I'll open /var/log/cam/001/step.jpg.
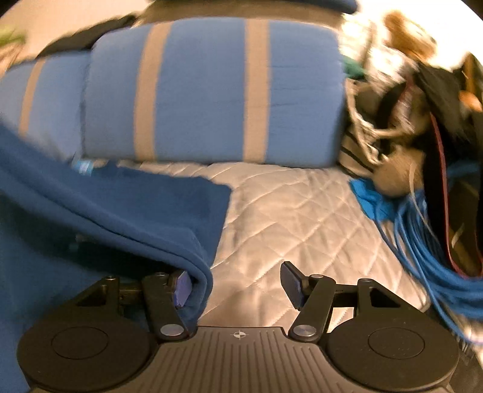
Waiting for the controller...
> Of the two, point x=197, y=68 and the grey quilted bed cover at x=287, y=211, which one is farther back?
point x=197, y=68
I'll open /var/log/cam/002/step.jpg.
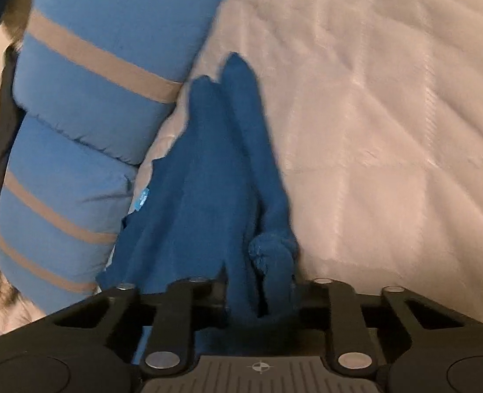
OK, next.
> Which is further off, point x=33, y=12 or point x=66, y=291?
point x=66, y=291
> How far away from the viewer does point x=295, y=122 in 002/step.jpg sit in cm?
21 cm
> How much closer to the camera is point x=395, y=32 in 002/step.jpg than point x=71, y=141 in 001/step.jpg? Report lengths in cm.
25 cm
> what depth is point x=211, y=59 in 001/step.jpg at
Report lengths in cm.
35 cm
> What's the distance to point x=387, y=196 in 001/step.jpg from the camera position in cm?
33 cm
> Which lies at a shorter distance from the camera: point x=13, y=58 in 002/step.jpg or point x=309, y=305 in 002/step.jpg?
point x=309, y=305 in 002/step.jpg
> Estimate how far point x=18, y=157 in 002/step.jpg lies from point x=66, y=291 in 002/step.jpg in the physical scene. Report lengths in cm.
37 cm
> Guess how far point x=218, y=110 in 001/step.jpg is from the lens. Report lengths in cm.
38 cm
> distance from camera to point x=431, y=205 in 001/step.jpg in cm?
24 cm
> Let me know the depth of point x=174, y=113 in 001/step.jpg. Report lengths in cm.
38 cm
